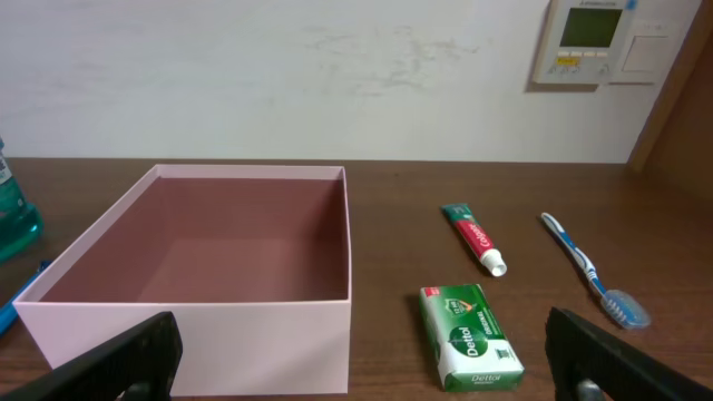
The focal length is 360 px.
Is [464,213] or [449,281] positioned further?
[464,213]

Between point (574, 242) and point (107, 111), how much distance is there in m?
0.70

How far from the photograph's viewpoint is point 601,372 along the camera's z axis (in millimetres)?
73

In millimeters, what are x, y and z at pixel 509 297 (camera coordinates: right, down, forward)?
(151, 96, 349)

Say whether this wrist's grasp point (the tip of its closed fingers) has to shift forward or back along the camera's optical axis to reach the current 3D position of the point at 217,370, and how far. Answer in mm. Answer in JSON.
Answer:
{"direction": "forward", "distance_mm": 142}

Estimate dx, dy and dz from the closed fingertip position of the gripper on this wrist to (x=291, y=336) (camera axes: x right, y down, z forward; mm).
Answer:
(-38, 51, 129)

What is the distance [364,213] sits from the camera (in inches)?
18.87

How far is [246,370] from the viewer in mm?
239

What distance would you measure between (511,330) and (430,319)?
0.08 metres

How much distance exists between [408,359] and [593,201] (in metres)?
0.42

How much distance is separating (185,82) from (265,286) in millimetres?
375

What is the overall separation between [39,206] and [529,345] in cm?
59.0

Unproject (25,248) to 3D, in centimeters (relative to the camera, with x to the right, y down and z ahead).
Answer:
(-35.7, 5.4, 38.9)

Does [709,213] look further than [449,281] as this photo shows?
Yes

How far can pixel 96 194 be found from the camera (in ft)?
1.63

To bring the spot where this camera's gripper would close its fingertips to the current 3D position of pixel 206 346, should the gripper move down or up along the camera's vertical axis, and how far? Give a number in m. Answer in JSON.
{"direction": "down", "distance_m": 0.057}

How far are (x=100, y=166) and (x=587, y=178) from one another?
80.0 cm

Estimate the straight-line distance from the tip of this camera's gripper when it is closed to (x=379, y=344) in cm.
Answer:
21.9

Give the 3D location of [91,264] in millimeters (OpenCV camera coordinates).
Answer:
(-201, 50, 275)

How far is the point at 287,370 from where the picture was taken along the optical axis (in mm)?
242

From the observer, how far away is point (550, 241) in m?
0.44

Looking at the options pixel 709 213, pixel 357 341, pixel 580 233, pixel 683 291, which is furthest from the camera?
pixel 709 213

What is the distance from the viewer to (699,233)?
0.47m

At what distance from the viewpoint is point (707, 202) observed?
54.4 cm

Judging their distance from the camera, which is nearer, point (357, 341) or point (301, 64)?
point (357, 341)

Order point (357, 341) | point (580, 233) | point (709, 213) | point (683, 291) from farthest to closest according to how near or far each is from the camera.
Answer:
point (709, 213)
point (580, 233)
point (683, 291)
point (357, 341)

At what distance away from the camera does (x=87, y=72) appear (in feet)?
1.76
